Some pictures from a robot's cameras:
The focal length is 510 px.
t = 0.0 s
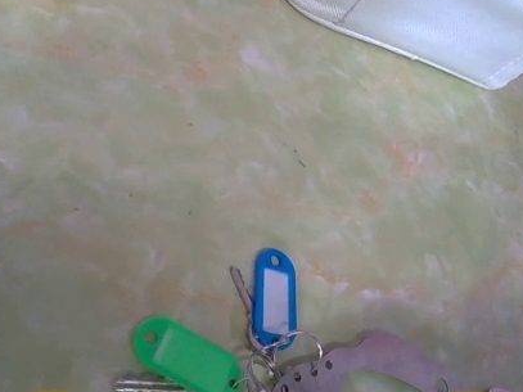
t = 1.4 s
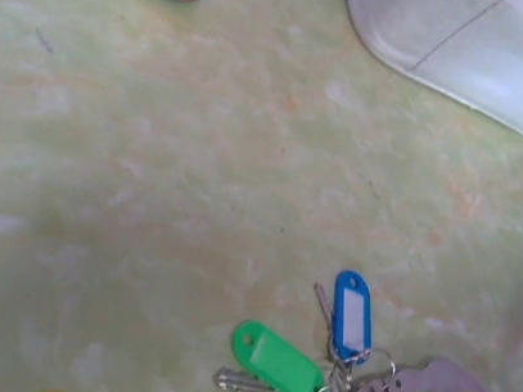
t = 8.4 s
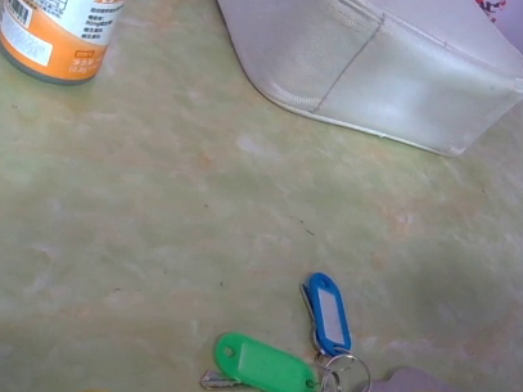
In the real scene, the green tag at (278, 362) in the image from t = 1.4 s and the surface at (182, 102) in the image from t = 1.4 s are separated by 13.1 centimeters, point to point.
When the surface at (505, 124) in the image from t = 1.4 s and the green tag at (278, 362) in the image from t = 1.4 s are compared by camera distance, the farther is the surface at (505, 124) in the image from t = 1.4 s.
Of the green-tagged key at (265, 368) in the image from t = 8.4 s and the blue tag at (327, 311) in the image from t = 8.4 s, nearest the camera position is the green-tagged key.
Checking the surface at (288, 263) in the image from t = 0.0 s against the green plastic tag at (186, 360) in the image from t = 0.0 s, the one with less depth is the green plastic tag at (186, 360) in the image from t = 0.0 s.
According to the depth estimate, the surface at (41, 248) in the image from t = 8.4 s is 20.0 centimeters from the camera.
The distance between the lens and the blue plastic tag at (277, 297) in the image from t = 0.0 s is 23.2 centimeters.
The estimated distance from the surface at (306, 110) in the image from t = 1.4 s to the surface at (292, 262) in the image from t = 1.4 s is 9.9 centimeters.
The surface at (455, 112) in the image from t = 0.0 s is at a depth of 39.3 centimeters.
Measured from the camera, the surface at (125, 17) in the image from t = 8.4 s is 34.3 centimeters away.
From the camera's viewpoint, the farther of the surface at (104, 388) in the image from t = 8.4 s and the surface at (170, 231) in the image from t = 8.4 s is the surface at (170, 231) in the image from t = 8.4 s.
